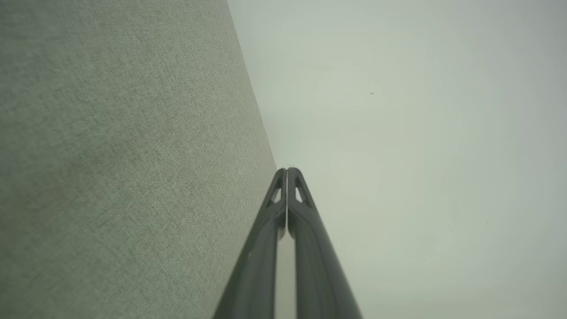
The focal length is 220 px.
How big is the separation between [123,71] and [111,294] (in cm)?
15.7

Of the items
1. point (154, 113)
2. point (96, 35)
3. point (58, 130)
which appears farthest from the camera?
point (154, 113)

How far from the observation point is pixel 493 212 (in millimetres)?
535

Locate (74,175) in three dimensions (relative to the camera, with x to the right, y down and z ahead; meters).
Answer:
(-0.122, 0.004, 0.119)

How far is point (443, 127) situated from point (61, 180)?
594 mm

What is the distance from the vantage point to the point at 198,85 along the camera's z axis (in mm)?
247

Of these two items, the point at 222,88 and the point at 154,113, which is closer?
the point at 154,113

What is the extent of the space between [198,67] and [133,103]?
0.117 m

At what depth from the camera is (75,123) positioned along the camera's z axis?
4.82 inches

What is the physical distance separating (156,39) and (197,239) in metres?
0.193

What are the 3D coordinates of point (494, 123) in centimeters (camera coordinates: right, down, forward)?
(45.1, -9.8, 44.0)

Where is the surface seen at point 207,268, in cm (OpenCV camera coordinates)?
(-7.9, 10.2, 21.9)

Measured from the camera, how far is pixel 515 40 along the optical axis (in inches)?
14.66

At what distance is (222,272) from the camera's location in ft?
0.796

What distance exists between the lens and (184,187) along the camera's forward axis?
20.2 cm

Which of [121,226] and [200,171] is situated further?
[200,171]

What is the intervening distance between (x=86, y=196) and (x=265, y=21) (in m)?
0.460

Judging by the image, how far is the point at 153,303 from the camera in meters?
0.159

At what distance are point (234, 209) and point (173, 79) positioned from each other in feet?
0.550

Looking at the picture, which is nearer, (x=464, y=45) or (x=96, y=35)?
(x=96, y=35)

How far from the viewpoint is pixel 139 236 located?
0.154 metres

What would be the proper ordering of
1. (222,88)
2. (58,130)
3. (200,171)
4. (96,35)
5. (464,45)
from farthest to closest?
(464,45) → (222,88) → (200,171) → (96,35) → (58,130)

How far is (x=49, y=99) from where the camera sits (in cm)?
11.1
